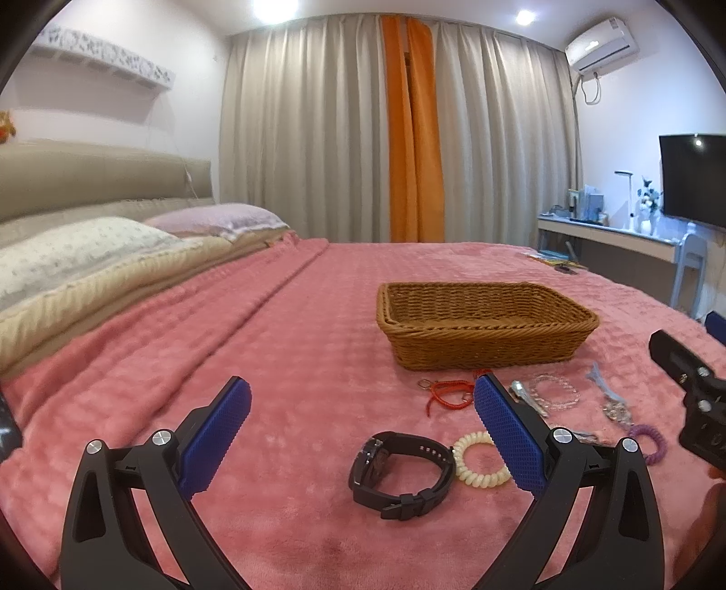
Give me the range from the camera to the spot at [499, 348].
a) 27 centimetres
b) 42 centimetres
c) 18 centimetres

a

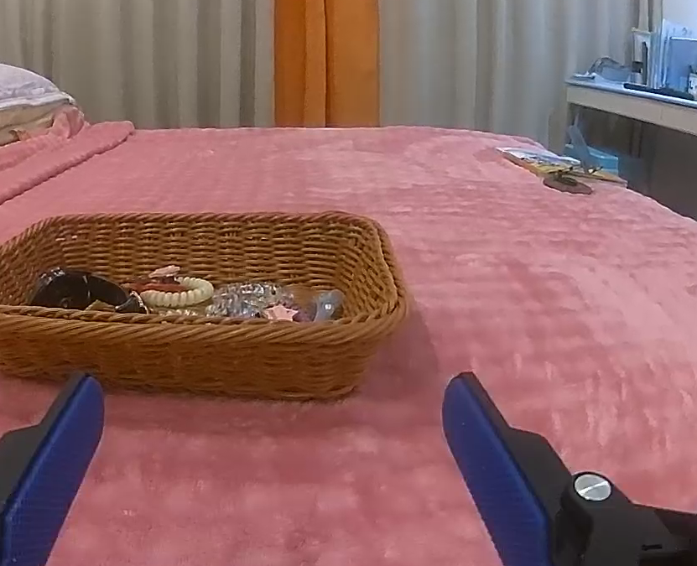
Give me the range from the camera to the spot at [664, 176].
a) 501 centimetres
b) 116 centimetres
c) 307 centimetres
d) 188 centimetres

d

